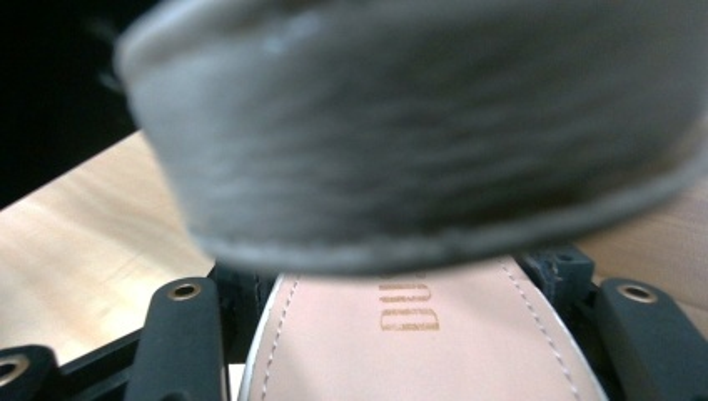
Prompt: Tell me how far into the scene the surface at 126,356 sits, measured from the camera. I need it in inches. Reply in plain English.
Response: About 2.5 inches from the camera.

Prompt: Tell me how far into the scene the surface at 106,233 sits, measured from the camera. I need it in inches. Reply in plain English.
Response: About 9.8 inches from the camera.

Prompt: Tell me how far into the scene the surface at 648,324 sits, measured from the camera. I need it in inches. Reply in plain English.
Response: About 2.2 inches from the camera.

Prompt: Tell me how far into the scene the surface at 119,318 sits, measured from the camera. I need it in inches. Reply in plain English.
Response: About 7.7 inches from the camera.

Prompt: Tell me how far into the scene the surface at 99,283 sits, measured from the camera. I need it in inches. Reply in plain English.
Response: About 8.5 inches from the camera.

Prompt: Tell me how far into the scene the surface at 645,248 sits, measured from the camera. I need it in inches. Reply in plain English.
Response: About 7.2 inches from the camera.

